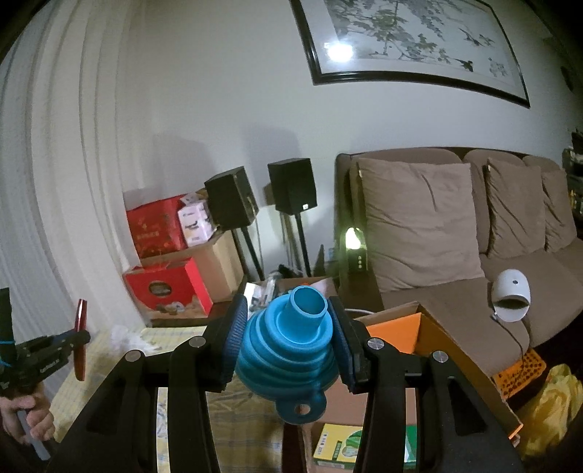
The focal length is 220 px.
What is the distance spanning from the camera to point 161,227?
78.2cm

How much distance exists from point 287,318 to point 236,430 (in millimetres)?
311

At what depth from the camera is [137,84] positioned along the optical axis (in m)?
0.80

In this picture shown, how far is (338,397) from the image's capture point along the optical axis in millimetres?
304

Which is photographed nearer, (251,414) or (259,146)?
(251,414)

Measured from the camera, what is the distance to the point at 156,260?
0.81 m

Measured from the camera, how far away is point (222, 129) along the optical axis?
40.46 inches

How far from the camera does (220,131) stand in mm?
1031

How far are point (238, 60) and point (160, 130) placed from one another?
0.59 m

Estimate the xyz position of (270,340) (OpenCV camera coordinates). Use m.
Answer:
(-0.006, 0.041, 0.086)

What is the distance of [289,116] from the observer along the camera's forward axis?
3.215 feet

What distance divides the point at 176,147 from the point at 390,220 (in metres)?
1.13

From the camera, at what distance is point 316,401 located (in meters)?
0.08

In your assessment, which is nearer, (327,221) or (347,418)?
(347,418)

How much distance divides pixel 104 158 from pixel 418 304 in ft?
3.69

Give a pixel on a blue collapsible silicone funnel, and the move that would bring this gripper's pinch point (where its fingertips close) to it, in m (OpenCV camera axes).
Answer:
(287, 349), offset (0.000, 0.007, -0.047)

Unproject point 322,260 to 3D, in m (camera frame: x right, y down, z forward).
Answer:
(0.192, 0.101, 1.165)

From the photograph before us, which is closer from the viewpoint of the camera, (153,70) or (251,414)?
(251,414)
